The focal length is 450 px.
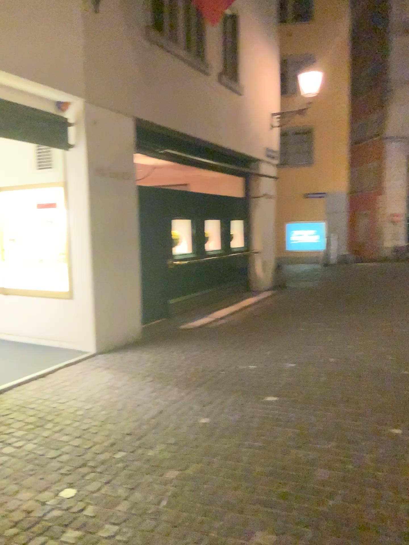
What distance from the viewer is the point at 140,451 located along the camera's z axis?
3.26 m

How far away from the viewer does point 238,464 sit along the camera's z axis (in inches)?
117

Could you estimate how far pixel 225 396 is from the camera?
4230mm

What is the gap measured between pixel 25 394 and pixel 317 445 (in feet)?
9.09

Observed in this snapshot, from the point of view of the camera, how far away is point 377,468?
9.32 ft

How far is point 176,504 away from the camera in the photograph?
2566 millimetres

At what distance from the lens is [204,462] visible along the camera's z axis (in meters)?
3.03

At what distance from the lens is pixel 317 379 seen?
4.48 metres

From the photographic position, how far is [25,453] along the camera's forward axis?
10.7 feet

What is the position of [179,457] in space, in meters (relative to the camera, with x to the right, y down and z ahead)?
(-0.17, 1.32, 3.12)

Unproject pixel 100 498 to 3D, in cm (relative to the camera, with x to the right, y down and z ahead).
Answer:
(-62, 138, 269)

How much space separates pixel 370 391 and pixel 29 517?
2937 mm

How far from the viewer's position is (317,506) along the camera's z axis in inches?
97.4

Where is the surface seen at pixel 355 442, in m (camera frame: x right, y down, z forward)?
(1.07, 1.24, 3.18)
